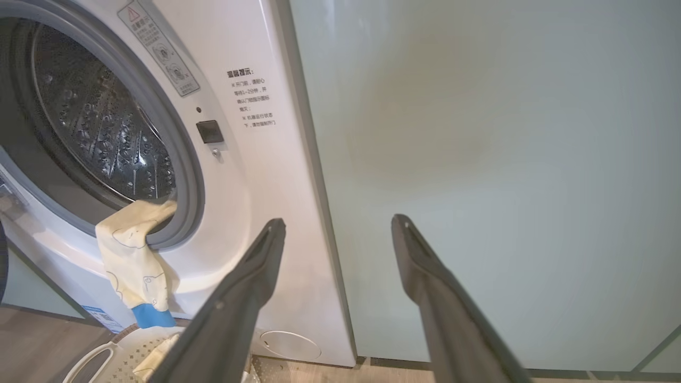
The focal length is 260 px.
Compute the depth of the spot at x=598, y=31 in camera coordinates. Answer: 6.0 inches from the camera.
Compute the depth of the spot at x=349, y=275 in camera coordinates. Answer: 12.8 inches from the camera.
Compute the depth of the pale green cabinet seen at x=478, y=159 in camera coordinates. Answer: 8.4 inches from the camera.
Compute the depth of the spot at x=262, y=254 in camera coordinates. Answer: 3.4 inches from the camera.
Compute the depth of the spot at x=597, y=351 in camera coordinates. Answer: 13.6 inches from the camera.
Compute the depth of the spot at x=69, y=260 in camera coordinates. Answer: 16.9 inches from the camera.
